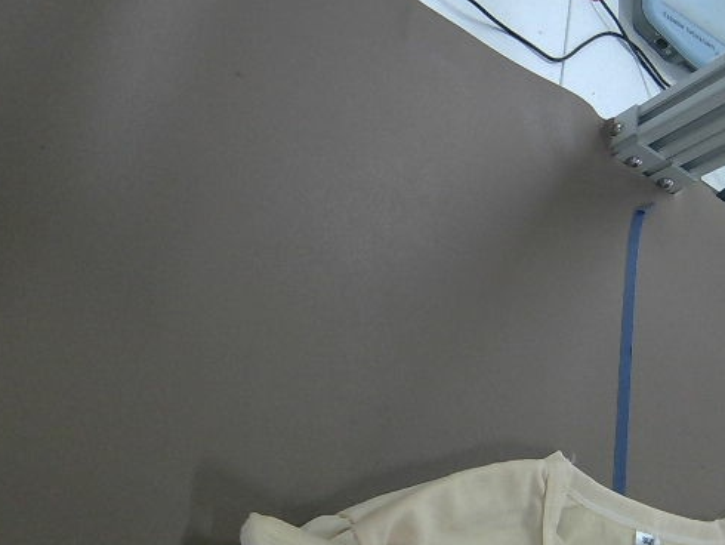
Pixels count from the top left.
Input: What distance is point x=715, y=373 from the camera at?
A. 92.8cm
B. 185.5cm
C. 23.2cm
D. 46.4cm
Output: D
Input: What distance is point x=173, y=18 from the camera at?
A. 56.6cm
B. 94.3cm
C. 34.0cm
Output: C
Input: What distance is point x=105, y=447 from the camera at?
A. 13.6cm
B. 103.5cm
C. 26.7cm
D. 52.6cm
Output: C
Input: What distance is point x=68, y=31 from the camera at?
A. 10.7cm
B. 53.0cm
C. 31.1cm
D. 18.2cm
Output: C
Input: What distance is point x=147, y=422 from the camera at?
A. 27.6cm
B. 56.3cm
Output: A
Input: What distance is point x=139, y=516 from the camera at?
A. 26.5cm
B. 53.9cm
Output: A
